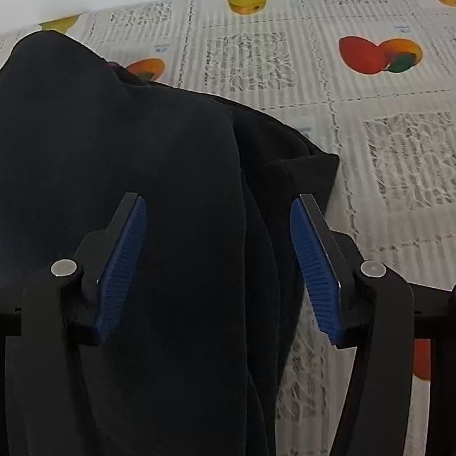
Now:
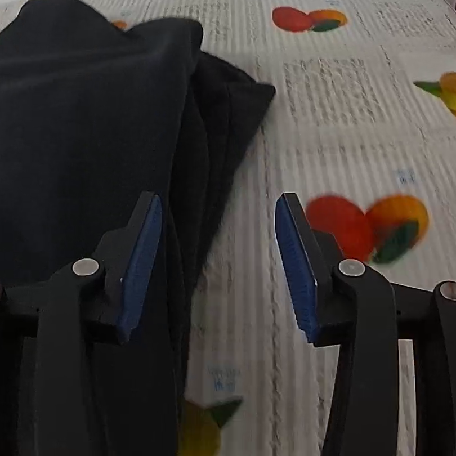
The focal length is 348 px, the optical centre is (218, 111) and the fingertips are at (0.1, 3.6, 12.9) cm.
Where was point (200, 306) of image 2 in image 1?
[290, 430]
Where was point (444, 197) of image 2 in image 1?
out of view
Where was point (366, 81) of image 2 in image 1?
out of view
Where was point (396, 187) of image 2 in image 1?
out of view
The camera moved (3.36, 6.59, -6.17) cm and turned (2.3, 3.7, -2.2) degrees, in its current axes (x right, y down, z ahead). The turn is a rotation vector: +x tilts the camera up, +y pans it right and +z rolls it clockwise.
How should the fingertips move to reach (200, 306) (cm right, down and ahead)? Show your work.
Match in image 1: (290, 430)
Lens distortion: too large to triangulate
Depth ≈ 17.9 cm
Right of the camera ≈ -1.1 cm
Down from the camera ≈ 11.3 cm
From the fingertips = (right, down, depth) - fingertips = (-1.1, 11.3, 17.9) - (0.1, 3.6, 12.9) = (-1.2, 7.7, 5.0) cm
If I closed now, would that point be between the fingertips? no
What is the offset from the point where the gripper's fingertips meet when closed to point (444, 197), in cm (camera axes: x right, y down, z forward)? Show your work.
Match in image 1: out of view, so can't triangulate
Depth ≈ 20.8 cm
Right of the camera ≈ 16.4 cm
Down from the camera ≈ 6.2 cm
From the fingertips = (right, down, depth) - fingertips = (16.4, 6.2, 20.8) - (0.1, 3.6, 12.9) = (16.3, 2.6, 7.9) cm
If I closed now, would that point be between the fingertips? no
